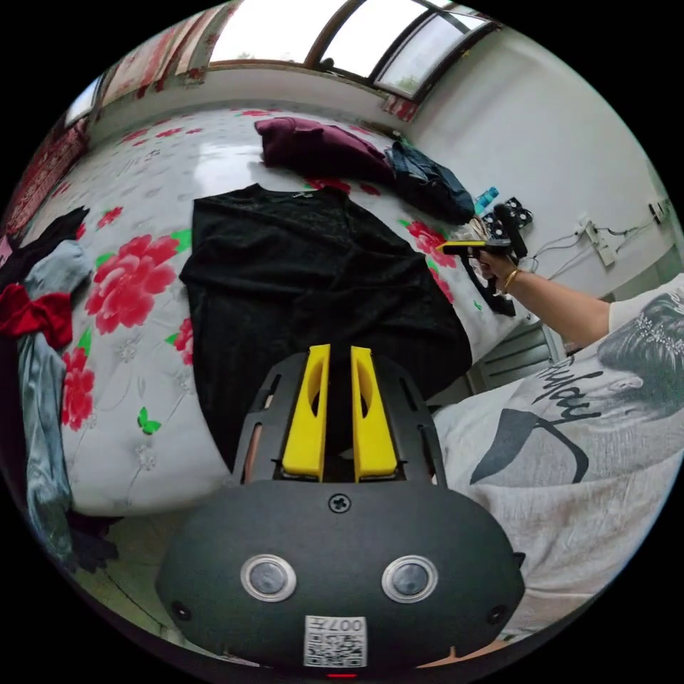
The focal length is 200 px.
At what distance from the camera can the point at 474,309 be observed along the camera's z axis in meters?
0.532

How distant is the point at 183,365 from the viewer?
215mm

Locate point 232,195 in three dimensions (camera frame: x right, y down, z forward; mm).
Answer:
(-254, -344, 332)

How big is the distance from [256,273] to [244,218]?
0.497ft

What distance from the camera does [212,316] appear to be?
244 mm

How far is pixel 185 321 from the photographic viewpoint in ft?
0.763

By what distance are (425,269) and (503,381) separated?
1402 millimetres

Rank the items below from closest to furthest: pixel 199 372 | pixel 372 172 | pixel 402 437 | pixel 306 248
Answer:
pixel 402 437
pixel 199 372
pixel 306 248
pixel 372 172

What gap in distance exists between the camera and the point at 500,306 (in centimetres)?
58.8

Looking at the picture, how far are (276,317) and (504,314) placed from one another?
793 millimetres

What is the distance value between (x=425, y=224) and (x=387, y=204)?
154 millimetres

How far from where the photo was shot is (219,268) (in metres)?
0.263

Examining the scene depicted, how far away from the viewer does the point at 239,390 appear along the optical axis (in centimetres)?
23.1

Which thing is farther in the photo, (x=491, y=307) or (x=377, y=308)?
(x=491, y=307)

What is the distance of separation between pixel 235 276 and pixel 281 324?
10.9cm

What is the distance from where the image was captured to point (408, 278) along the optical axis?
0.419 meters

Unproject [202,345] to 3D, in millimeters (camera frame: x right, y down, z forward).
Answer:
(-190, -4, 228)

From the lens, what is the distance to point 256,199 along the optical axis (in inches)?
13.87

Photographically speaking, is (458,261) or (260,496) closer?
(260,496)

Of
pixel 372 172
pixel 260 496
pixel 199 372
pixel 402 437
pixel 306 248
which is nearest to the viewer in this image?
pixel 260 496

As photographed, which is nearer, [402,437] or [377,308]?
[402,437]

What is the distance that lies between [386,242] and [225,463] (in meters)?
0.523

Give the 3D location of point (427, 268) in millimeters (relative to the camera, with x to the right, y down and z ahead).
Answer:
(205, -198, 451)
